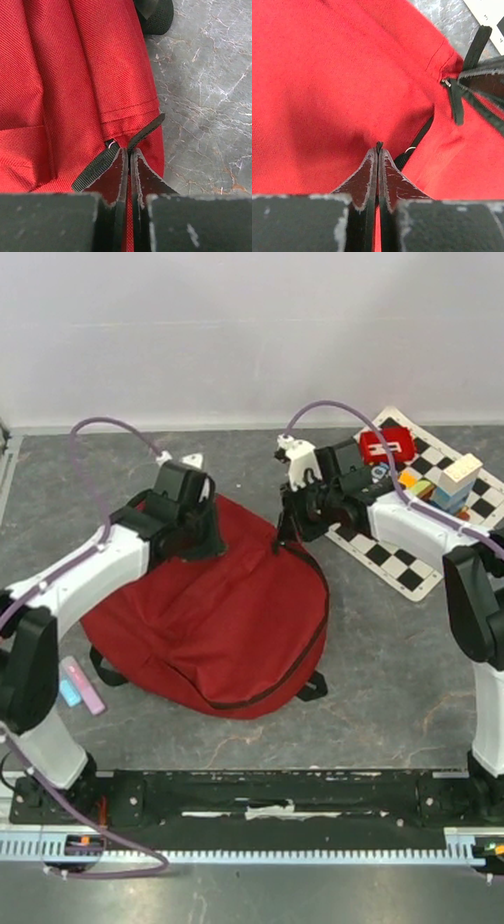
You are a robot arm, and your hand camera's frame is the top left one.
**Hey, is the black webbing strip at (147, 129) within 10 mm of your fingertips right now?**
No

